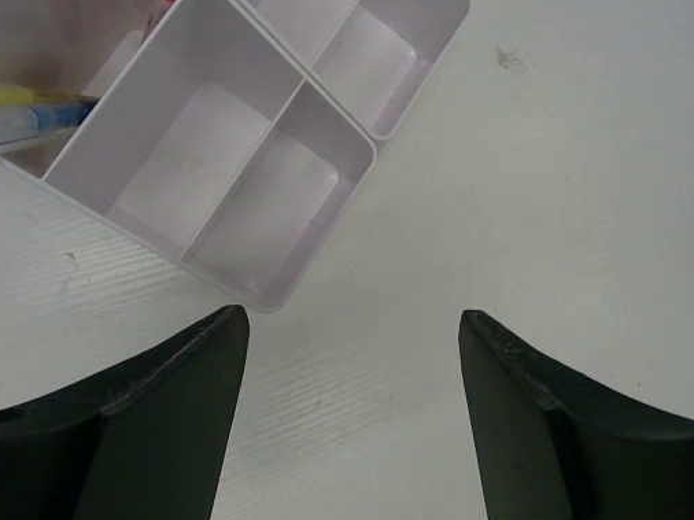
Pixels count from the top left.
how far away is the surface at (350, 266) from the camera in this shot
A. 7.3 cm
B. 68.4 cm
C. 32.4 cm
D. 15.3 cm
C
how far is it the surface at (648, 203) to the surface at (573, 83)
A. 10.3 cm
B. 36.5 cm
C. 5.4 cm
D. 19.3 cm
A
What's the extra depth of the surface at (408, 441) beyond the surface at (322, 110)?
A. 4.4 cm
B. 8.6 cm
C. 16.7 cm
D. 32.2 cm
B
